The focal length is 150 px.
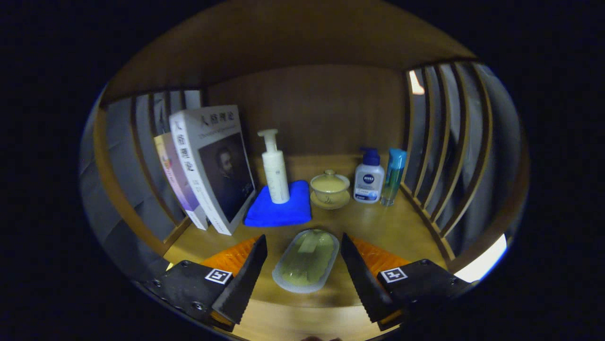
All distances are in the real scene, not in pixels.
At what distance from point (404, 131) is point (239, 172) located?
40.1cm

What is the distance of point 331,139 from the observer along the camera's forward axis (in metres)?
0.355

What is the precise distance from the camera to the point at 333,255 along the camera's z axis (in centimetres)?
18.6

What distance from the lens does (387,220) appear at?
0.265 meters

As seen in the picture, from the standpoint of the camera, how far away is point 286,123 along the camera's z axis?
0.346 meters

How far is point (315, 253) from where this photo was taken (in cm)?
17.6

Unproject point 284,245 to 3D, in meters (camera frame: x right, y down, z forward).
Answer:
(-0.037, 0.134, 0.240)

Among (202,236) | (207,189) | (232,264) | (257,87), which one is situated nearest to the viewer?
(232,264)

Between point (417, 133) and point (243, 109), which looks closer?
point (417, 133)

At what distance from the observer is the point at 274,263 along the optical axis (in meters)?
0.203

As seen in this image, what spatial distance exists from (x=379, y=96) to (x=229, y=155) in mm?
361

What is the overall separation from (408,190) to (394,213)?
90 mm

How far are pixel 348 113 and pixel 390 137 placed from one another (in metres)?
0.124

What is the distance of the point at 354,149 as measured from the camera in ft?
1.178

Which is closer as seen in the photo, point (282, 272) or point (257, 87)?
point (282, 272)

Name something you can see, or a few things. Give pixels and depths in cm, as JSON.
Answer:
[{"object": "flat packet", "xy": [306, 260], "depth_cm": 16.5}, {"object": "dark blue pump", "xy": [371, 157], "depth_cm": 27.5}, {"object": "slim teal bottle", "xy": [393, 176], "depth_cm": 27.0}, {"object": "plain wooden back panel", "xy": [321, 109], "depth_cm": 32.0}, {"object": "white pump bottle", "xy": [275, 168], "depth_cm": 29.6}, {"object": "folded blue cloth", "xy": [279, 210], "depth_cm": 29.6}]

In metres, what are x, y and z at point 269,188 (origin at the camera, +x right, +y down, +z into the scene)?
(-0.078, 0.029, 0.324)

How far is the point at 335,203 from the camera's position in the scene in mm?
307
